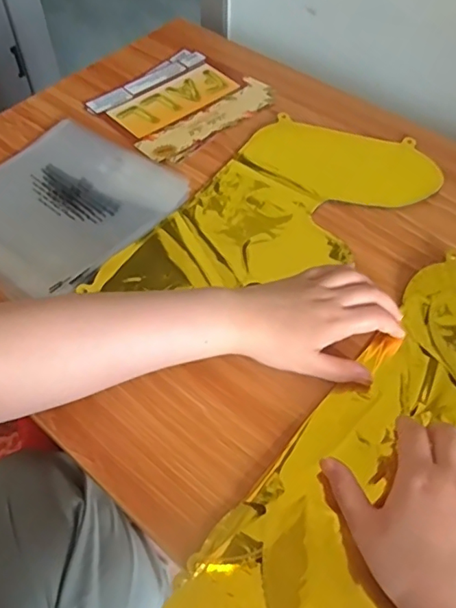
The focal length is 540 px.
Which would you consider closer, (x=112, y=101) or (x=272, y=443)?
(x=272, y=443)

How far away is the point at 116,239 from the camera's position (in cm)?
55.9

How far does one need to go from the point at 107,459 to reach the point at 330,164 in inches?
16.08

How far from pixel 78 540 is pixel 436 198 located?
1.698 ft

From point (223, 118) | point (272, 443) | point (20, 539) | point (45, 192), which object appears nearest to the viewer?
point (272, 443)

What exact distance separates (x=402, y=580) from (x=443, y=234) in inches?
14.12

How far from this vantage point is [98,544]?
540 millimetres

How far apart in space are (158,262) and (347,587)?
1.090 feet

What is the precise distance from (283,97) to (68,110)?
275mm

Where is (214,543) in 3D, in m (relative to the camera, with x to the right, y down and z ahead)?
(-0.009, 0.172, 0.386)

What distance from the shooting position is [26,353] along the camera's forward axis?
1.218ft

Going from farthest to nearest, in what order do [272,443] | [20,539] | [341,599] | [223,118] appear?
[223,118] → [20,539] → [272,443] → [341,599]

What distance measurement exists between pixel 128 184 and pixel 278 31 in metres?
0.629

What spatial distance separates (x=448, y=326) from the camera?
496 mm

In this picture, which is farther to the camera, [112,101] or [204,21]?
[204,21]

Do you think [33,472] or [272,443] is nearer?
[272,443]

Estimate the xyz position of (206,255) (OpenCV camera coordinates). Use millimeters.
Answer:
(-22, -50, 556)

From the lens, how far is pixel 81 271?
0.537 m

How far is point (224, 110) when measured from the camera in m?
0.698

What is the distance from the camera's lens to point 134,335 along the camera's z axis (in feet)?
1.324

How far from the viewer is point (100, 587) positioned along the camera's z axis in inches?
20.58

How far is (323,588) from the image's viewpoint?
365 mm

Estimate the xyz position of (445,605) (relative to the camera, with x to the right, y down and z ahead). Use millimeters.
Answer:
(127, 177, 317)
